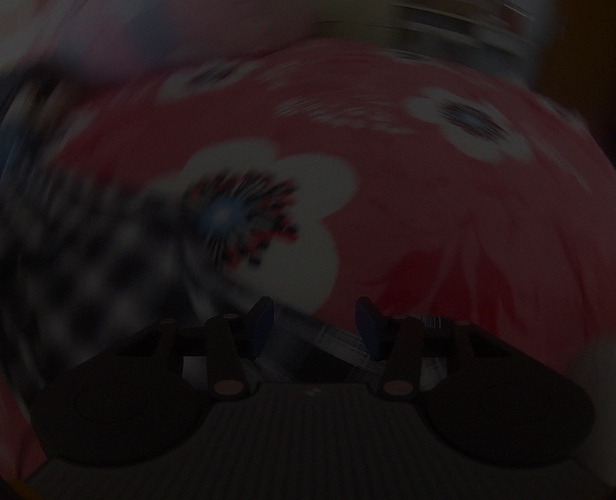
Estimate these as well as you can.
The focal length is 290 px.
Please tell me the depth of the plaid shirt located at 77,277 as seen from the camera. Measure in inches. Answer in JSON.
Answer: {"estimate_in": 7.6}
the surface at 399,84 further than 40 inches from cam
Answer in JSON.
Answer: {"estimate": false}
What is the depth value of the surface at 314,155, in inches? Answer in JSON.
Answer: {"estimate_in": 12.2}
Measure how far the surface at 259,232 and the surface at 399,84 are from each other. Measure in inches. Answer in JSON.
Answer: {"estimate_in": 17.9}
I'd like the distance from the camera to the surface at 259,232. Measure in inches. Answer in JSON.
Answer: {"estimate_in": 9.1}
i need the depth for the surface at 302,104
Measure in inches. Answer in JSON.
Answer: {"estimate_in": 16.2}
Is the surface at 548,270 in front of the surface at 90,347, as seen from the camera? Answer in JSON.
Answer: {"estimate": false}
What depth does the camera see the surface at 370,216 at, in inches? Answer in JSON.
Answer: {"estimate_in": 9.6}
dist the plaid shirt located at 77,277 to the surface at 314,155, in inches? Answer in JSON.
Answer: {"estimate_in": 10.8}
